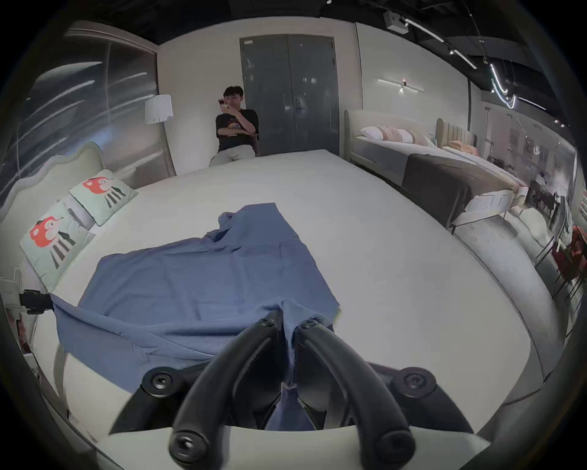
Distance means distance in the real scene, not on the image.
distance between pixel <349, 139> and pixel <175, 286> ... 295 centimetres.
how much farther pixel <157, 133> is than pixel <150, 314> ... 154 centimetres.
sensor-to-pixel <175, 286> distance ... 27 centimetres.
pixel <353, 207> depth from viewpoint ... 46 centimetres.
farther from lens, pixel <411, 293> or pixel <349, 139> ... Pixel <349, 139>.
depth at pixel <304, 192> ... 56 centimetres.
estimated 3D distance, pixel <157, 133> to pixel <411, 293> ... 313 centimetres.
